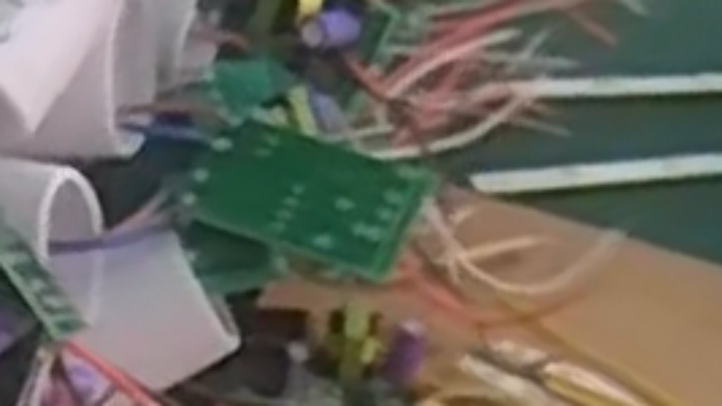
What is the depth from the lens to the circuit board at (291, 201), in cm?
31.3
